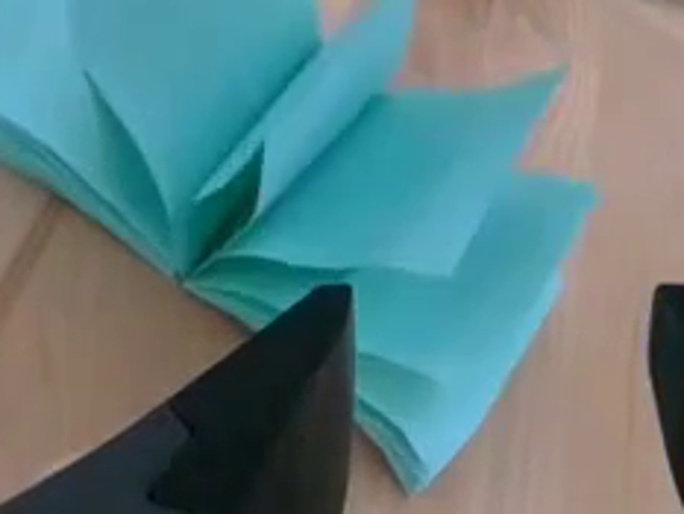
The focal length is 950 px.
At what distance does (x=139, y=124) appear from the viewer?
0.663 ft

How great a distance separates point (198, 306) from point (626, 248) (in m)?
0.143

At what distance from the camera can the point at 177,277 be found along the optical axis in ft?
0.737

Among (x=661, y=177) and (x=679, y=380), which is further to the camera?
(x=661, y=177)

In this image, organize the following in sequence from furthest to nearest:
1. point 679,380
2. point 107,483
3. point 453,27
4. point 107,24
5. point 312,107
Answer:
point 453,27
point 312,107
point 107,24
point 679,380
point 107,483

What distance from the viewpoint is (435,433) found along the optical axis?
224mm

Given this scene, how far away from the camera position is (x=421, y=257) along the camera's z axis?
0.650 feet

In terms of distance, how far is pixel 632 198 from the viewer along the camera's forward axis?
309mm

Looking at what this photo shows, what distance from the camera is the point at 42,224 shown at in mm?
221

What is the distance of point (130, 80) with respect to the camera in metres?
0.198

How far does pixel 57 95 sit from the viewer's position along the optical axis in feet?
0.709

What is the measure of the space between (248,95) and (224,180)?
0.071ft

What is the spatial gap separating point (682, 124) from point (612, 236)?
73mm

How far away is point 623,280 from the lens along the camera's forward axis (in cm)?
29.0

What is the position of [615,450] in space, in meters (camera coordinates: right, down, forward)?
(0.074, 0.052, 0.258)

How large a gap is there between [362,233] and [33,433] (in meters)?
0.078

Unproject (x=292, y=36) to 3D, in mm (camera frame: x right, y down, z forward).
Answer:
(-12, -53, 225)

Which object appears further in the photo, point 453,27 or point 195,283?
point 453,27

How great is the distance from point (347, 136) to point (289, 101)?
0.022 m

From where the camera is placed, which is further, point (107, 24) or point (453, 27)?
point (453, 27)

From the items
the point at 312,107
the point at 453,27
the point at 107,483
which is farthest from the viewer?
the point at 453,27

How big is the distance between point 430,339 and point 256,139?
0.204ft

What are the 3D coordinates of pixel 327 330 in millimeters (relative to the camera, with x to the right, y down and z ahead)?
(-1, 7, 92)
